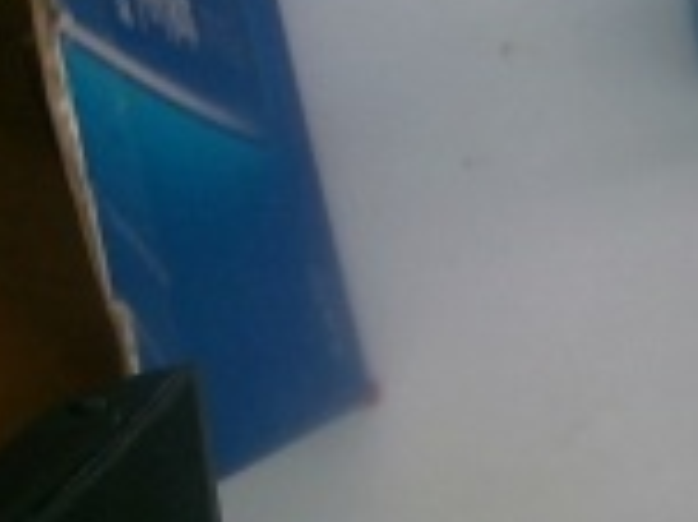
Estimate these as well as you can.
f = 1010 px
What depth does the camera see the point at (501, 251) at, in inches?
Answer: 14.1 in
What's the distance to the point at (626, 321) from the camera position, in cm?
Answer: 34.4 cm
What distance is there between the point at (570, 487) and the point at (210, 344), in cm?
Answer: 15.5 cm
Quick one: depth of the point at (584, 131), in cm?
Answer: 34.9 cm
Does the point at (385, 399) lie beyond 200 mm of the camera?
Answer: Yep
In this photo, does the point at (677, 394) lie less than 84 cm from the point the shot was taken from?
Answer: Yep
